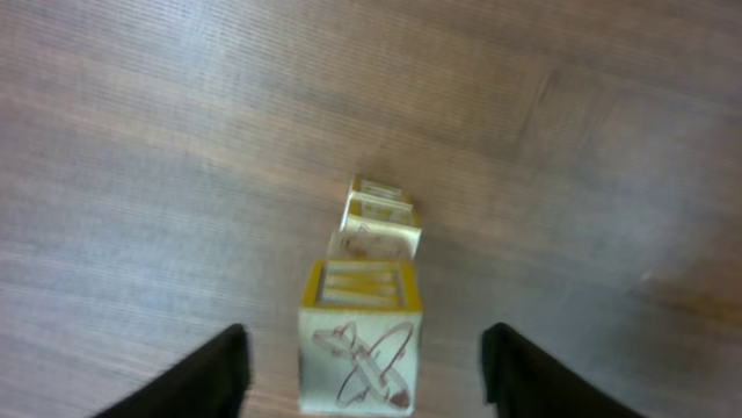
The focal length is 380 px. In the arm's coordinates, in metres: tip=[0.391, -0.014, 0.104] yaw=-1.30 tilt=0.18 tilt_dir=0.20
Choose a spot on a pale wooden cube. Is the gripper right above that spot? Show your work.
Pale wooden cube: at (356, 336)
Going straight down, the gripper lands at: (367, 343)
Error right in the picture ~ -0.003 m
Error up in the picture ~ 0.004 m
Picture right, in the arm's axes = (cos(yaw), sin(yaw)) = (cos(-1.30), sin(-1.30)) = (0.267, -0.964)
Picture up, in the arm's axes = (-sin(yaw), cos(yaw)) = (0.964, 0.267)
Move = error right * picture right + error up * picture up = -0.003 * (0.267, -0.964) + 0.004 * (0.964, 0.267) = (0.003, 0.004) m
New position = tip + move = (0.391, -0.014) + (0.003, 0.004) = (0.394, -0.010) m
Distance to move = sqrt(0.003**2 + 0.004**2) = 0.005 m
Lined up (within 0.02 m)? 0.005 < 0.02, so yes
